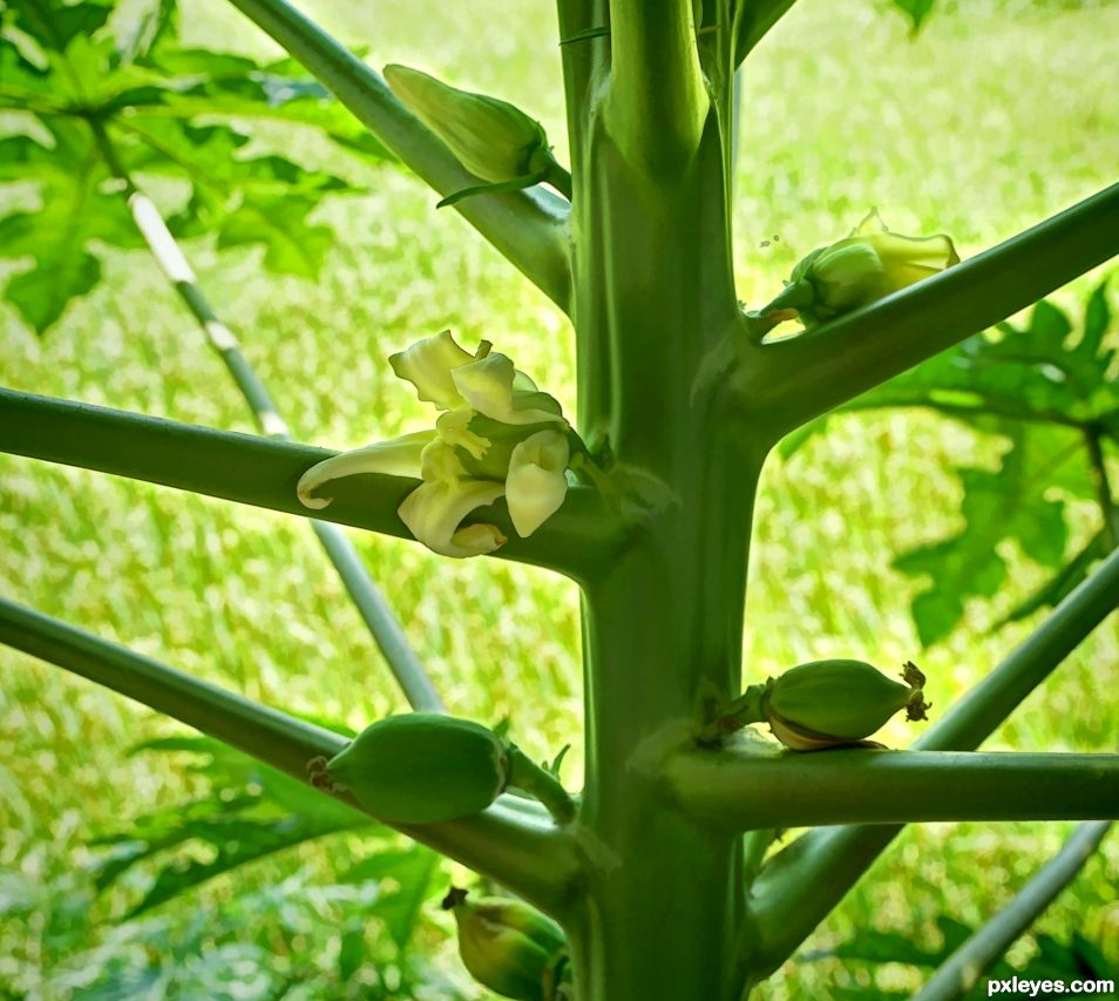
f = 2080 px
1. Give an estimate of the overall length of the green flower bud at <859, 270>.
0.06 metres
2. Give an estimate of the overall length of the small green papaya at <422, 769>.
0.06 metres
3. How wide does the hand have to open to take the thick green trunk?
0.05 metres
